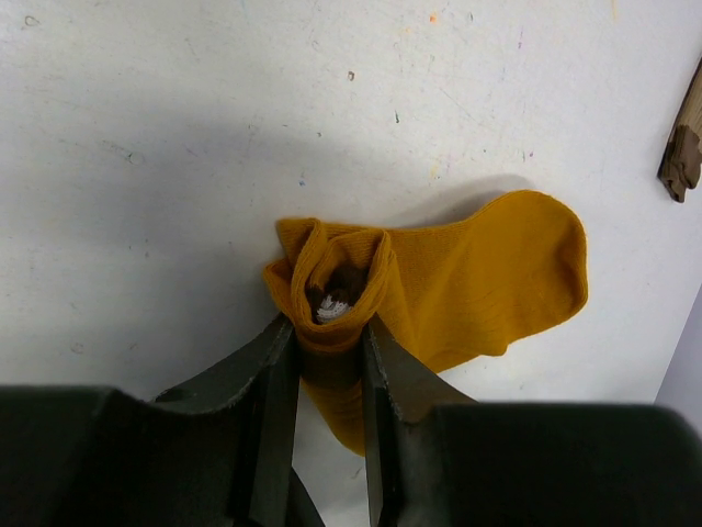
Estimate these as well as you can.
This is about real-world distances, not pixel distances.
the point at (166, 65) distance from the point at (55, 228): 5.1 cm
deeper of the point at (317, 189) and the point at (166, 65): The point at (317, 189)
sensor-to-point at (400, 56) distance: 15.5 cm
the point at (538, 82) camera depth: 21.0 cm
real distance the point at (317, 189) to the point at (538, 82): 13.5 cm
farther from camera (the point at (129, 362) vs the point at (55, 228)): The point at (129, 362)
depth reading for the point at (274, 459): 9.5 cm
